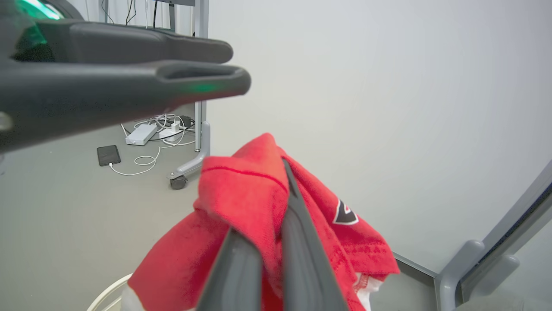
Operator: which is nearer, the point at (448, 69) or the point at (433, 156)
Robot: the point at (448, 69)
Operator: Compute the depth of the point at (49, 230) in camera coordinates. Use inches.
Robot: 24.3 inches
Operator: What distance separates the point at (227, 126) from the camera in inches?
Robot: 33.6 inches
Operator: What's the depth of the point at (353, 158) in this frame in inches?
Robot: 24.8 inches
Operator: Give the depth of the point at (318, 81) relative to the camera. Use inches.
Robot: 23.7 inches
